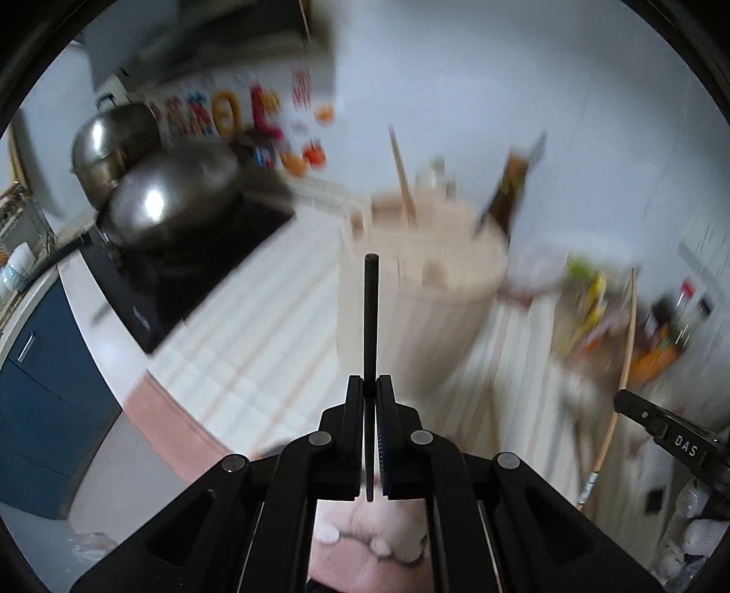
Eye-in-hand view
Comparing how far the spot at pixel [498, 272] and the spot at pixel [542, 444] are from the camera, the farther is the spot at pixel [542, 444].
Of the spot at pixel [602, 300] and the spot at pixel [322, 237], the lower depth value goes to the spot at pixel [602, 300].
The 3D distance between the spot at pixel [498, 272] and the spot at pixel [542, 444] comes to 29 centimeters.
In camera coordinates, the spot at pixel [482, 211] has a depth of 42 centimeters.
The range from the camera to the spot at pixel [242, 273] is 45 centimeters.
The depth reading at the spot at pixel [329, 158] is 49 centimeters.
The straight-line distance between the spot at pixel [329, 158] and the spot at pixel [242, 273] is 27 centimeters.
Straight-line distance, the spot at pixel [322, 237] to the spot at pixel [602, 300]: 48 centimeters.
